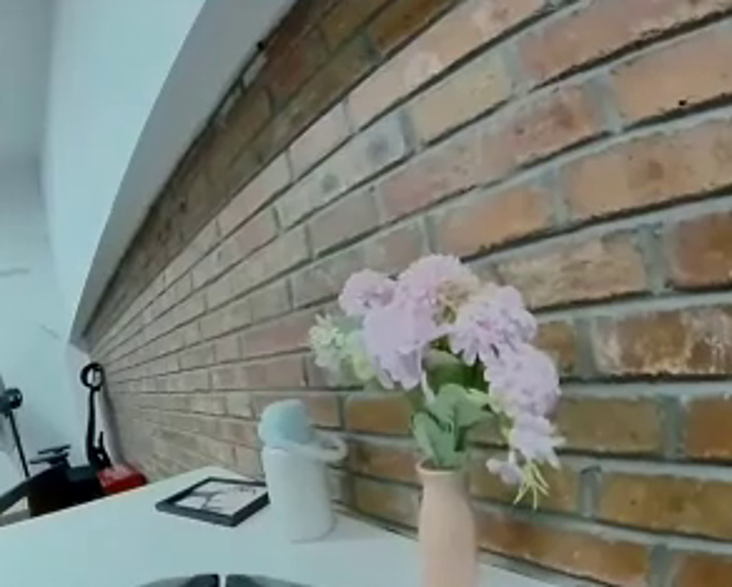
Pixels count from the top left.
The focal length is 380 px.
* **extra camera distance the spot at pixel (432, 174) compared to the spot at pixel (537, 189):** 0.066 m
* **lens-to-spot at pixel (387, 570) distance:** 0.348 m
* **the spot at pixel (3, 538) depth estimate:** 0.382 m
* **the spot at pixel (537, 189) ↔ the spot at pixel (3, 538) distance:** 0.947 m
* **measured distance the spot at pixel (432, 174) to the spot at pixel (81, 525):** 0.774 m
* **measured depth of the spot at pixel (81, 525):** 0.462 m
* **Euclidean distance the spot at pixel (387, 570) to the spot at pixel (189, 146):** 0.791 m
